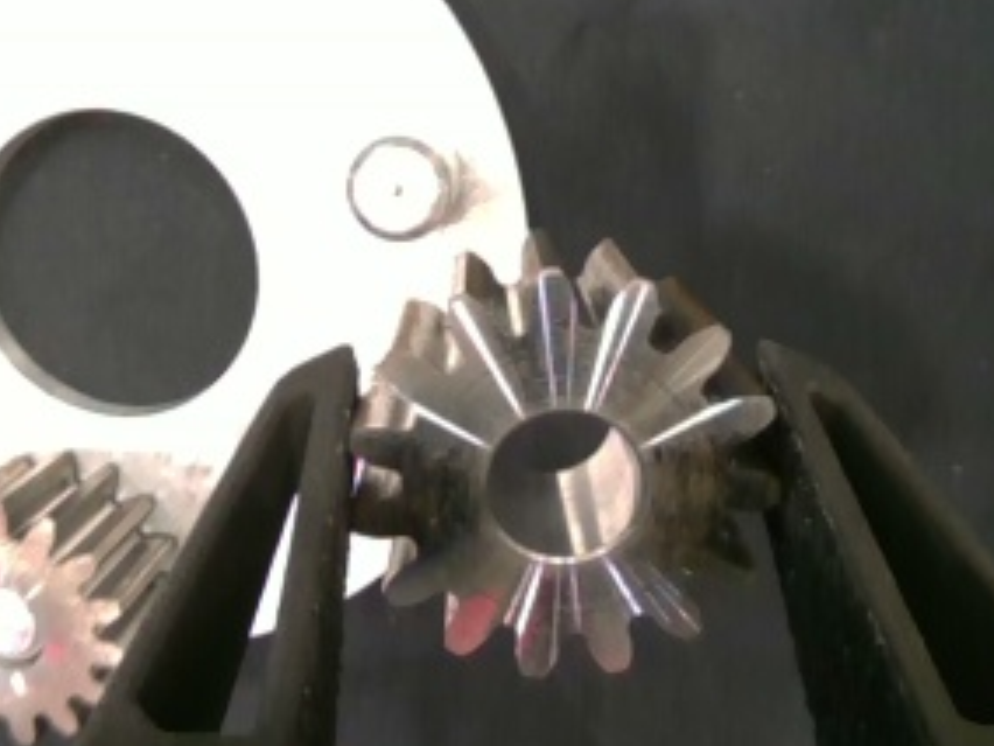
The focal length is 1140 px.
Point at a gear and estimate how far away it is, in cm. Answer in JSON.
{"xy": [544, 436], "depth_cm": 11.3}
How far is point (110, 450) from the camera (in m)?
0.195
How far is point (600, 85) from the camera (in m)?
0.178
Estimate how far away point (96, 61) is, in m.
0.177
